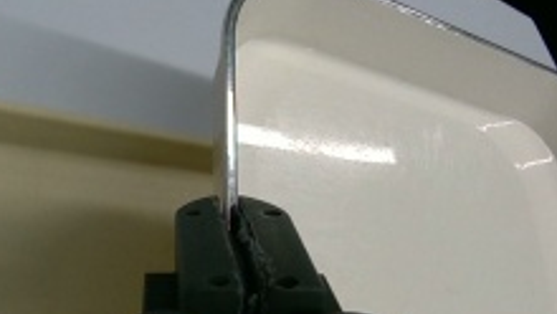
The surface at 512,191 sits 18.6 cm from the camera.
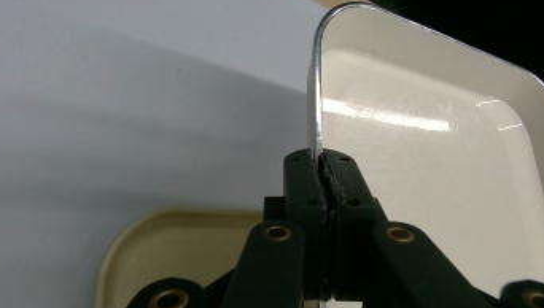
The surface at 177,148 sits 19.4 cm from the camera.
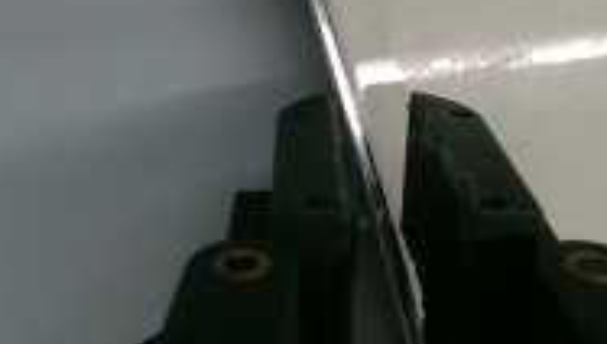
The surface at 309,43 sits 12.5 cm from the camera.
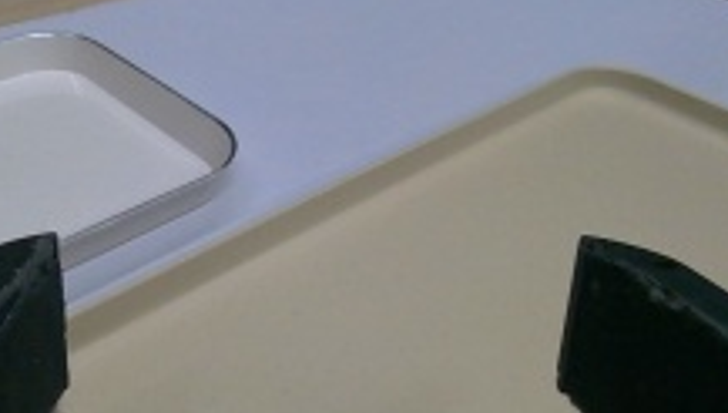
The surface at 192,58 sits 38.1 cm from the camera.
